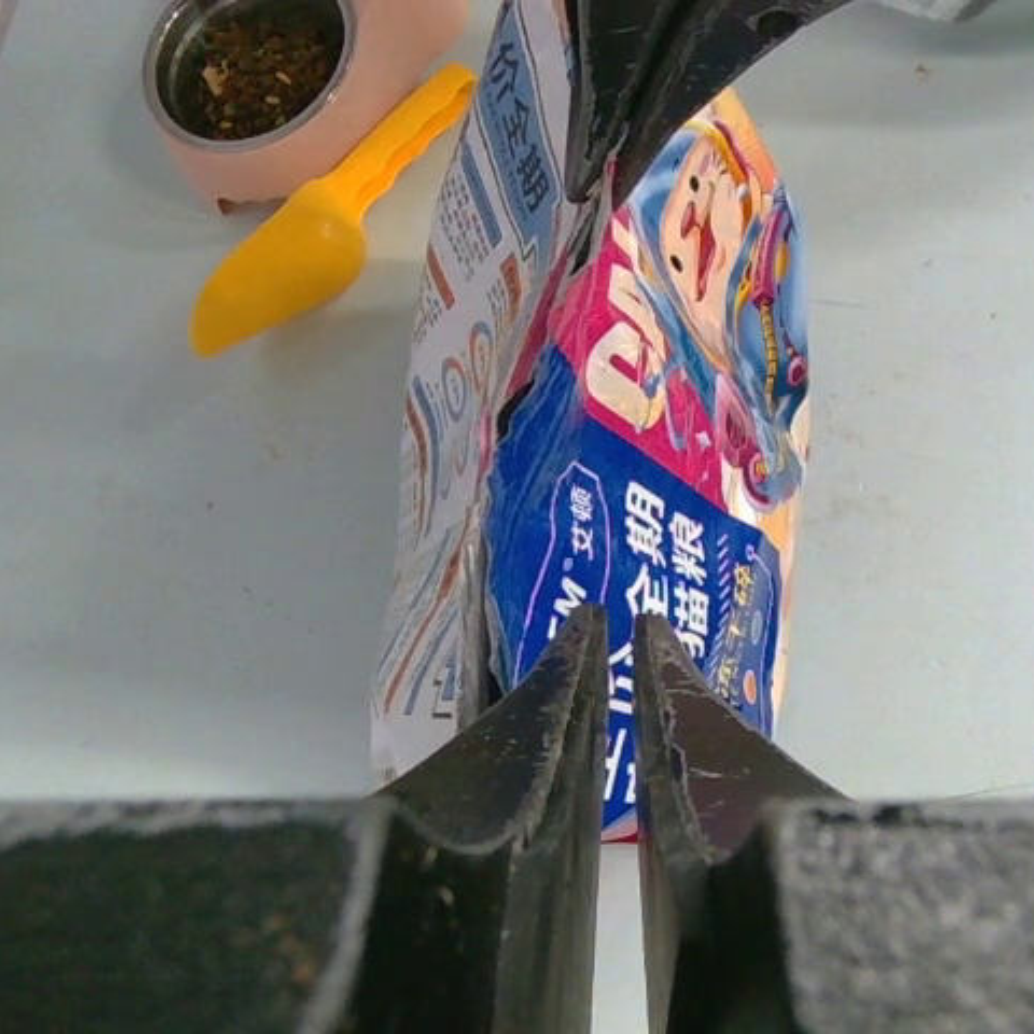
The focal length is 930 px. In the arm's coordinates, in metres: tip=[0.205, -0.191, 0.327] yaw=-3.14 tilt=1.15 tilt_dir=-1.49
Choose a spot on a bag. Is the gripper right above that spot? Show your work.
Bag: at (653, 431)
Going straight down, the gripper lands at: (730, 721)
Gap right in the picture ≈ -0.003 m
Gap up in the picture ≈ 0.063 m
Picture right, in the arm's axes = (cos(yaw), sin(yaw)) = (cos(-3.14), sin(-3.14)) = (-1.000, -0.002)
Picture up, in the arm's axes = (-sin(yaw), cos(yaw)) = (0.002, -1.000)
Move = gap right × picture right + gap up × picture up = -0.003 × (-1.000, -0.002) + 0.063 × (0.002, -1.000) = (0.003, -0.063) m
New position = tip + move = (0.205, -0.191) + (0.003, -0.063) = (0.208, -0.254) m
Distance to move = √(0.003² + (-0.063)²) = 0.063 m
Lined up (within 0.02 m)? 0.063 ≥ 0.02, so no
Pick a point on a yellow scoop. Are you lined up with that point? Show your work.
Yellow scoop: at (319, 216)
Going straight down, the gripper lands at: (730, 721)
Gap right in the picture ≈ -0.212 m
Gap up in the picture ≈ 0.270 m
Picture right, in the arm's axes = (cos(yaw), sin(yaw)) = (cos(-3.14), sin(-3.14)) = (-1.000, -0.002)
Picture up, in the arm's axes = (-sin(yaw), cos(yaw)) = (0.002, -1.000)
Move = gap right × picture right + gap up × picture up = -0.212 × (-1.000, -0.002) + 0.270 × (0.002, -1.000) = (0.213, -0.270) m
New position = tip + move = (0.205, -0.191) + (0.213, -0.270) = (0.418, -0.461) m
Distance to move = √(0.213² + (-0.270)²) = 0.344 m
Lined up (within 0.02 m)? 0.344 ≥ 0.02, so no
